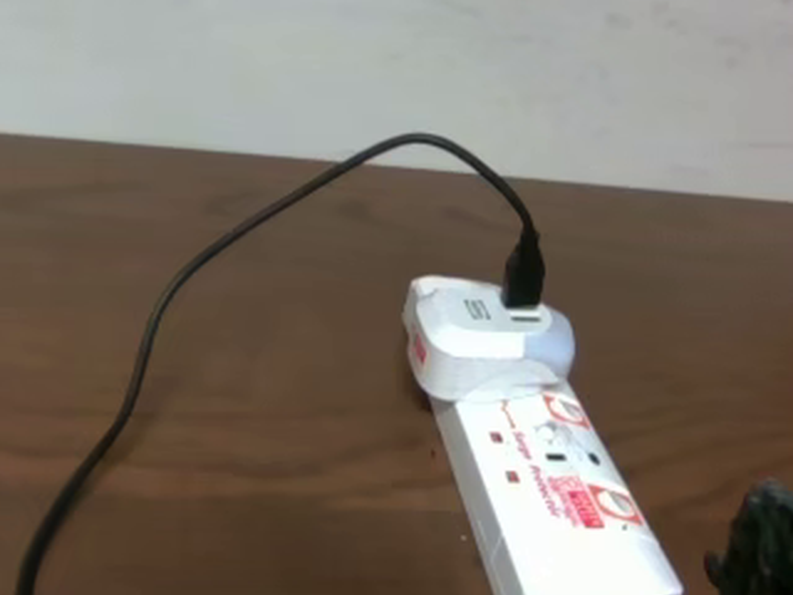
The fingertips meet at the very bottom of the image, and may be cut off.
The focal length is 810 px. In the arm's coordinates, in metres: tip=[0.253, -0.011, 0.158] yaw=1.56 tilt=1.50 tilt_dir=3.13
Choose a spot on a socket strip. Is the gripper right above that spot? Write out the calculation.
Socket strip: at (561, 494)
Spot straight below the gripper: below the image
Error right in the image ≈ 0.110 m
Error up in the image ≈ 0.166 m
Image right, in the arm's axes = (cos(yaw), sin(yaw)) = (cos(1.56), sin(1.56)) = (0.011, 1.000)
Image up, in the arm's axes = (-sin(yaw), cos(yaw)) = (-1.000, 0.011)
Move = error right × image right + error up × image up = 0.110 × (0.011, 1.000) + 0.166 × (-1.000, 0.011) = (-0.165, 0.112) m
New position = tip + move = (0.253, -0.011) + (-0.165, 0.112) = (0.088, 0.101) m
Length of the move = √((-0.165)² + 0.112²) = 0.199 m
Lined up (within 0.02 m)? 0.199 ≥ 0.02, so no
